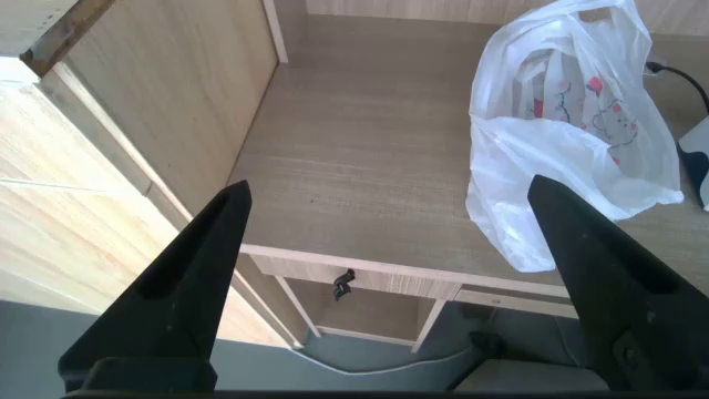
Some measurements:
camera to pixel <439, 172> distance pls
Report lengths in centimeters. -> The camera is 46 centimeters from pixel <439, 172>.
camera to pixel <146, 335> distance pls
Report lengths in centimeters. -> The camera is 8 centimeters from pixel <146, 335>.
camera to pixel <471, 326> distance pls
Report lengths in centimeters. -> The camera is 101 centimeters from pixel <471, 326>.
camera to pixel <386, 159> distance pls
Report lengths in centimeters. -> The camera is 48 centimeters from pixel <386, 159>.
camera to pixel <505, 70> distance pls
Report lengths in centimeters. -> The camera is 48 centimeters from pixel <505, 70>.
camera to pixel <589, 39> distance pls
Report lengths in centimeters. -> The camera is 48 centimeters from pixel <589, 39>.
